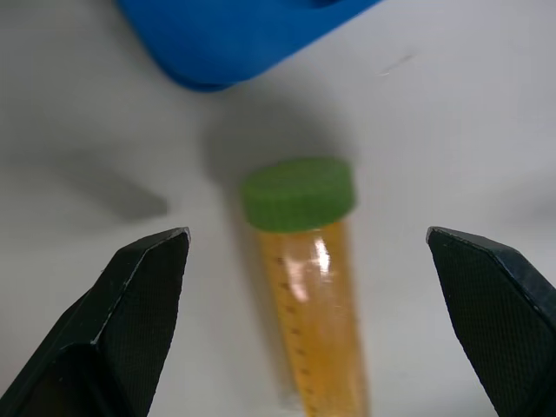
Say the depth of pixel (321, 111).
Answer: around 4.3in
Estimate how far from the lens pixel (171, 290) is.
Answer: around 3.4in
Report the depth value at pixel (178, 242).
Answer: around 3.8in
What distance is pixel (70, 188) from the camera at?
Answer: around 3.8in
